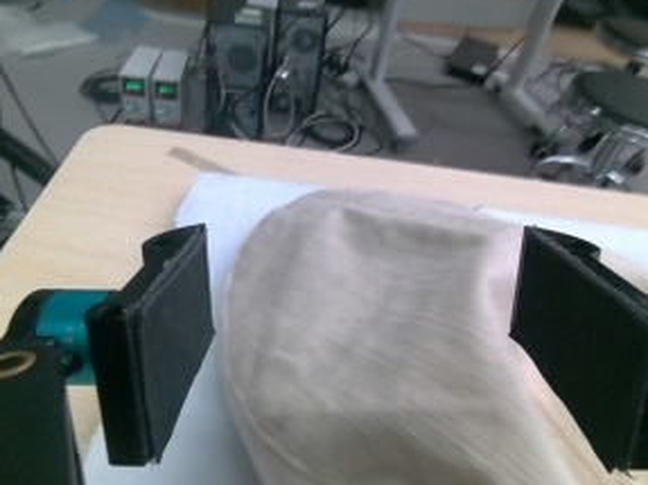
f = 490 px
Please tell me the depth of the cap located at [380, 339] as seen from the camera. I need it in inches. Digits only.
5.7
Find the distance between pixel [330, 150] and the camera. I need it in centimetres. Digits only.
150.0
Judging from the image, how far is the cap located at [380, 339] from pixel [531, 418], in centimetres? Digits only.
4.5
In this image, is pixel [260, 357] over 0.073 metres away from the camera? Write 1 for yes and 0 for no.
1
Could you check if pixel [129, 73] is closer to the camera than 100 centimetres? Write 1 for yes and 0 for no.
0
